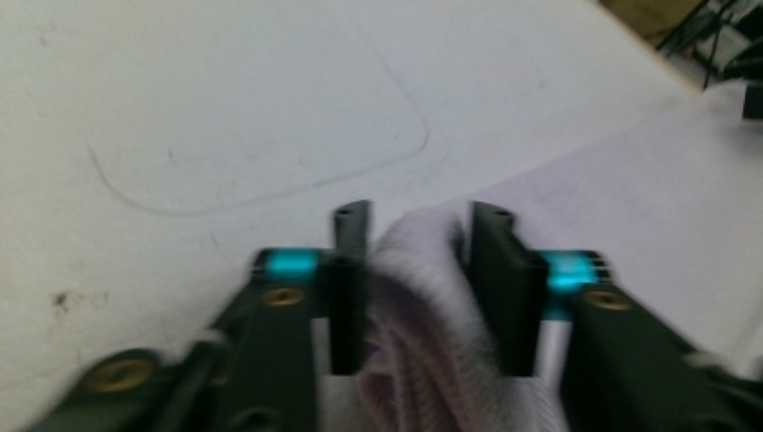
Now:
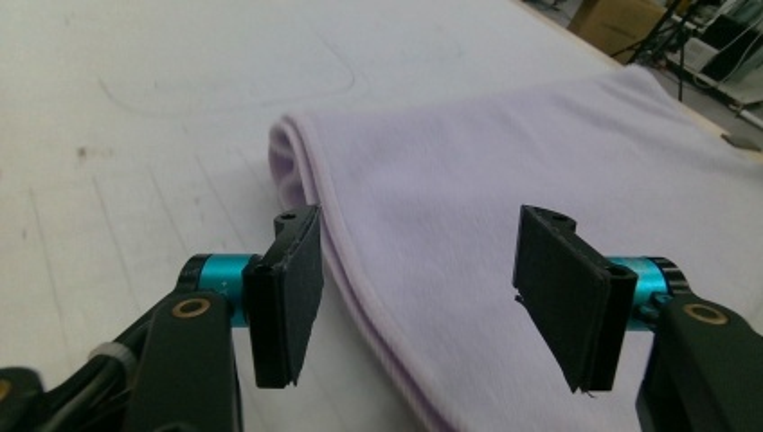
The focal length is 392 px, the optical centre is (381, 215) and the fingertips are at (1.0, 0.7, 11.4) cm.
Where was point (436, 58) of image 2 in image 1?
[517, 92]
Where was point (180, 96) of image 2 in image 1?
[206, 175]
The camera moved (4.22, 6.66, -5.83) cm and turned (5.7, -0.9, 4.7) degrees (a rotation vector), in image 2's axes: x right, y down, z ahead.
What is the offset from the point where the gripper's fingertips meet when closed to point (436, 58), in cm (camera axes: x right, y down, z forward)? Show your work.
Same point in image 1: (517, 92)
Lens distortion: small
Without the rotation = (517, 92) rotated by (-5.7, 0.9, -4.7) degrees = (511, 122)
Parallax in x = 511 - 436 = 75 px
Pixels from centre = 511 - 381 = 130 px
Depth = (focal length × move right - pixels from centre × move ahead) / parallax = (392 × 4.22 - 130 × (-5.83)) / 75 = (1654.24 - (-757.9)) / 75 = 2412.14 / 75 = 32.2 cm
Right of the camera = (x - centre x) × depth / focal length = (436 - 381) × 32.2 / 392 = 4.5 cm
Down from the camera = (y - centre y) × depth / focal length = (58 - 215) × 32.2 / 392 = -12.9 cm
Offset = (right, down, depth) - fingertips = (4.5, -12.9, 32.2) - (1.0, 0.7, 11.4) = (3.5, -13.6, 20.8) cm
Between the fingers? no
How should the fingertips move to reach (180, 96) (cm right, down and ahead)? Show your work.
Same point in image 1: (206, 175)
Lens distortion: small
Without the rotation = (206, 175) rotated by (-5.7, 0.9, -4.7) degrees = (213, 228)
Parallax in y = 228 - 96 = 132 px
Pixels from centre = 228 - 215 = 13 px
Depth = (focal length × move down - pixels from centre × move ahead) / parallax = (392 × 6.66 - 13 × (-5.83)) / 132 = (2610.72 - (-75.79)) / 132 = 2686.51 / 132 = 20.4 cm
Right of the camera ≈ -10.6 cm
Down from the camera ≈ -6.3 cm
Offset = (right, down, depth) - fingertips = (-10.6, -6.3, 20.4) - (1.0, 0.7, 11.4) = (-11.6, -7.0, 9.0) cm
Between the fingers? no
